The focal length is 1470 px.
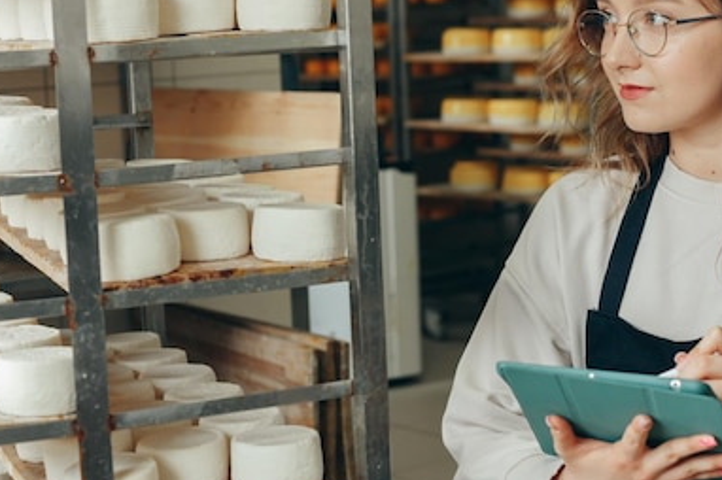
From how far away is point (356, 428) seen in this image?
2530mm

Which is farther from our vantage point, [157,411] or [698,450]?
[157,411]

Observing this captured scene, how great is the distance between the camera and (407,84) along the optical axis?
6959 millimetres

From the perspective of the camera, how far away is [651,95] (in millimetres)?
2021

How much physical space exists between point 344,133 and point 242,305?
260 cm

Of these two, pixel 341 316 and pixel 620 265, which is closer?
pixel 620 265

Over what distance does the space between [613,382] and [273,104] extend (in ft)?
7.56

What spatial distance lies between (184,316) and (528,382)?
184cm

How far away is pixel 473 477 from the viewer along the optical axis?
2.04m

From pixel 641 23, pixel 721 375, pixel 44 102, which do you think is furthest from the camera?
pixel 44 102

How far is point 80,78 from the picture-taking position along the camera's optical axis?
2.28 metres

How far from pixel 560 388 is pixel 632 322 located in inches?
14.4

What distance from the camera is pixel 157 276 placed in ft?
7.93

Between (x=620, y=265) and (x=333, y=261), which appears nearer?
(x=620, y=265)

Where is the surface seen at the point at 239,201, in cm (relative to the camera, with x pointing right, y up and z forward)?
(-22, 7, 270)

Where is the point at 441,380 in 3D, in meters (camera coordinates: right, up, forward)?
(0.31, -0.54, 5.69)

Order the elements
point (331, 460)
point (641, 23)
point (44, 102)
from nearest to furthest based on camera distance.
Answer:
point (641, 23), point (331, 460), point (44, 102)

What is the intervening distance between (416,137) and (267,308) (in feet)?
8.21

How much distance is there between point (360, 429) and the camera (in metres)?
2.52

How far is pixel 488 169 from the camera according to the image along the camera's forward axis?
693 cm

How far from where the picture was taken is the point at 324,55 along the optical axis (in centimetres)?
740

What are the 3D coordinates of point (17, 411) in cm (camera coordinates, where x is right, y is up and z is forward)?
(-55, -28, 241)

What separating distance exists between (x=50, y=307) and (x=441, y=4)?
554 cm
